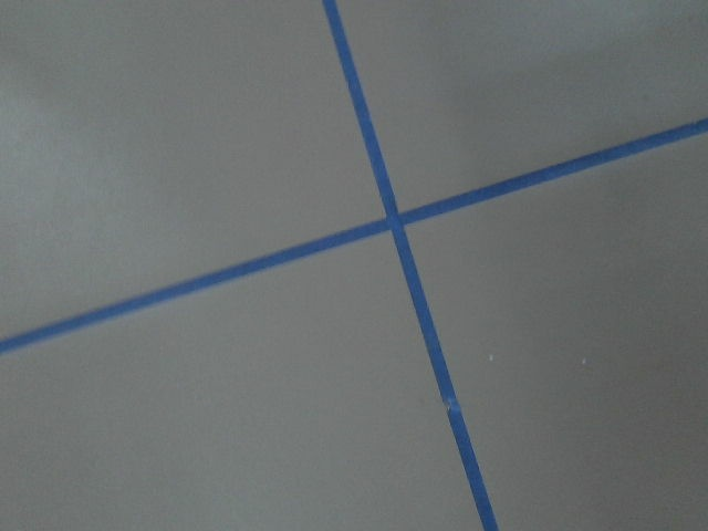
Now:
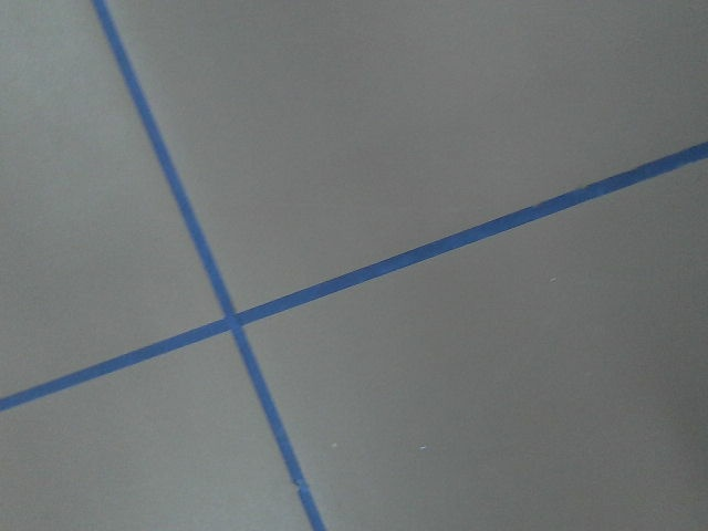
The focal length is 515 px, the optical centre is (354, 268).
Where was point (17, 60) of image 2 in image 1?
out of view
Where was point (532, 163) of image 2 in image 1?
[688, 79]
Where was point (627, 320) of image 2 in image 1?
out of view
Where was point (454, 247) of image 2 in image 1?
[616, 148]
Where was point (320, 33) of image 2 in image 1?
out of view
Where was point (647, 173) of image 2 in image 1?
out of view
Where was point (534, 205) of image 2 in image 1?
[690, 115]
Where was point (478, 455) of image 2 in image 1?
[638, 357]
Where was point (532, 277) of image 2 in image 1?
[690, 181]
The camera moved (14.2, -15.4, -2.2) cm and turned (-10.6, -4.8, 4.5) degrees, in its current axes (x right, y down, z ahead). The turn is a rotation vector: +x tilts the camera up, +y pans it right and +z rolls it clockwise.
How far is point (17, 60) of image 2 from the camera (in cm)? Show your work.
Match in image 1: out of view, so can't triangulate
Depth by eye ≈ 38.3 cm
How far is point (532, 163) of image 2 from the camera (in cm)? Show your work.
Match in image 1: (688, 79)
Lens distortion: small
With the camera's turn undone = (688, 79) rotated by (10.6, 4.8, -4.5) degrees = (769, -89)
Parallax in y = -89 - 163 = -252 px
Pixels from centre = -89 - 268 = -357 px
Depth = (focal length × move down - pixels from centre × move ahead) / parallax = (515 × (-15.4) - (-357) × (-2.2)) / (-252) = (-7931 - 785.4) / (-252) = -8716.4 / (-252) = 34.6 cm
